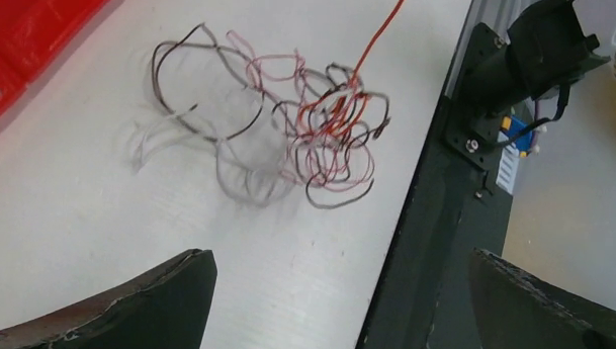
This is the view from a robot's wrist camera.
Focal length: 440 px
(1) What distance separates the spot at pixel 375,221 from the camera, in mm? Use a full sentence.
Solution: The distance from the camera to the spot at pixel 375,221 comes out to 398 millimeters.
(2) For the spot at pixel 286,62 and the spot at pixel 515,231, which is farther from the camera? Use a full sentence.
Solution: Measured from the camera, the farther of the spot at pixel 286,62 and the spot at pixel 515,231 is the spot at pixel 515,231.
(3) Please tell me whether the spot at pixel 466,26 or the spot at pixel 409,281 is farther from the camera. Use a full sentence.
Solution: Ranking the spot at pixel 466,26 and the spot at pixel 409,281 by depth, the farther comes out as the spot at pixel 466,26.
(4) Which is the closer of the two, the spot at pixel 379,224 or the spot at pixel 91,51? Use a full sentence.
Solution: Weighing the spot at pixel 379,224 against the spot at pixel 91,51 for camera distance, the nearer is the spot at pixel 91,51.
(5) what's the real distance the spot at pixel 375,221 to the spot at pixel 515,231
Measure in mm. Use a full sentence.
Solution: Going straight from the spot at pixel 375,221 to the spot at pixel 515,231 covers 192 millimeters.
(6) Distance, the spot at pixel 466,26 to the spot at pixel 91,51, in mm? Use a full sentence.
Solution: The spot at pixel 466,26 and the spot at pixel 91,51 are 417 millimeters apart.
